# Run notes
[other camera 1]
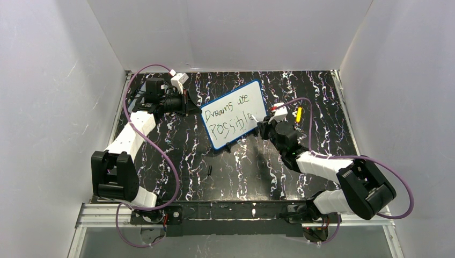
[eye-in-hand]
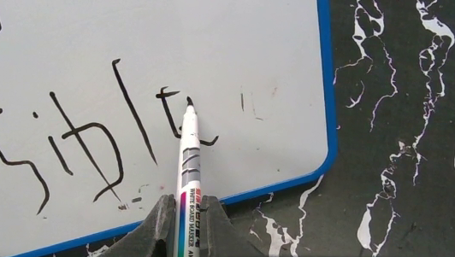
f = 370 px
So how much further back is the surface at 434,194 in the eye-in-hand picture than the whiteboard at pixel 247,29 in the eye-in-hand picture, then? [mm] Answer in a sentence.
The range offset of the surface at 434,194 in the eye-in-hand picture beyond the whiteboard at pixel 247,29 in the eye-in-hand picture is 56 mm.
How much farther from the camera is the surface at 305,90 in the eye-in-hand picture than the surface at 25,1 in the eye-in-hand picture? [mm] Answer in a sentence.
The difference in camera distance, the surface at 305,90 in the eye-in-hand picture minus the surface at 25,1 in the eye-in-hand picture, is 42 mm.
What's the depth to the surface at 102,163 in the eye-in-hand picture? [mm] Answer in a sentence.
The distance between the camera and the surface at 102,163 in the eye-in-hand picture comes out to 211 mm.
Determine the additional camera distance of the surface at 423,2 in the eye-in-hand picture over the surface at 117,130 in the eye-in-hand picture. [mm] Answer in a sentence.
Relative to the camera, the surface at 423,2 in the eye-in-hand picture is deeper than the surface at 117,130 in the eye-in-hand picture by 133 mm.
